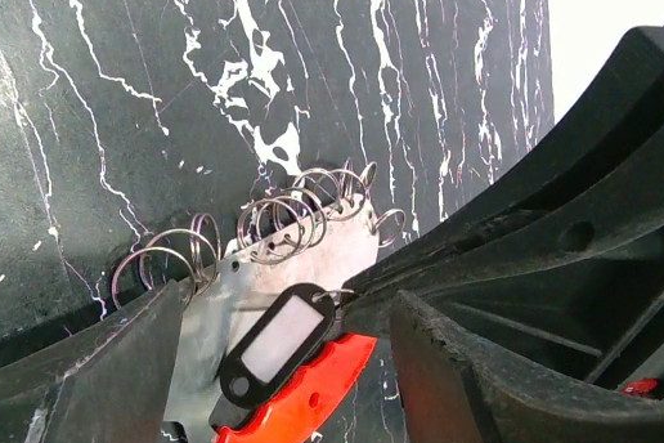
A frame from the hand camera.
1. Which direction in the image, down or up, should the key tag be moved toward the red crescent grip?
down
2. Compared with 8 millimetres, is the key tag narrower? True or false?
False
